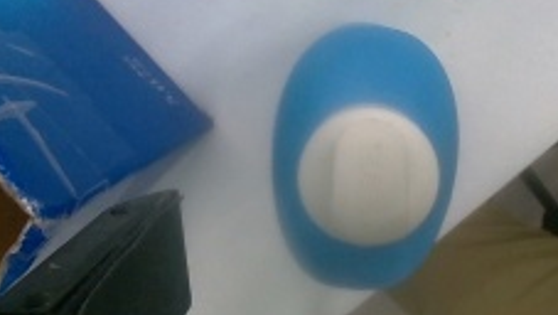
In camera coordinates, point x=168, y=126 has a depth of 26.1 centimeters.
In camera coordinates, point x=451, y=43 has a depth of 29.1 centimeters.
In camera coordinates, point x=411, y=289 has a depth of 48.5 centimeters.
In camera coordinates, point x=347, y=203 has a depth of 11.7 centimeters.
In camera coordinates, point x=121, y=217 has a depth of 9.3 centimeters.
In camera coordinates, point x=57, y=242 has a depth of 17.3 centimeters.
